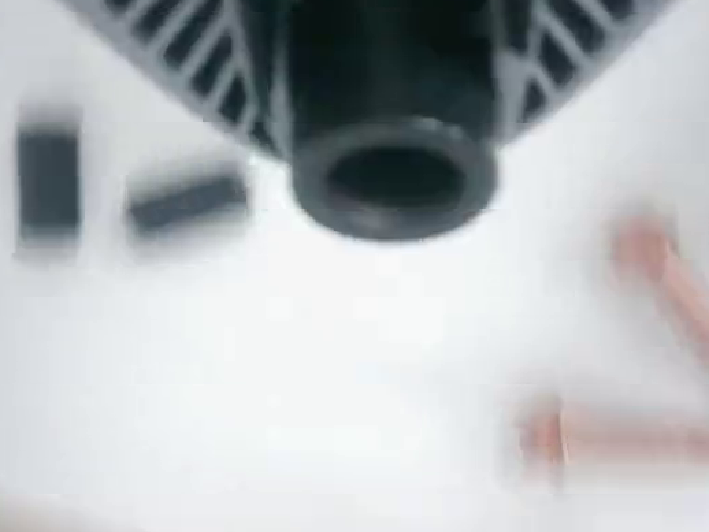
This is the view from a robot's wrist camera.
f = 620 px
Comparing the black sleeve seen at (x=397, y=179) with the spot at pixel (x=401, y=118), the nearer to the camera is the spot at pixel (x=401, y=118).
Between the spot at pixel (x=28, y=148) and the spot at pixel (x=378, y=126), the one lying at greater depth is the spot at pixel (x=28, y=148).
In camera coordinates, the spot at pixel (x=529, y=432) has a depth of 0.33 m.
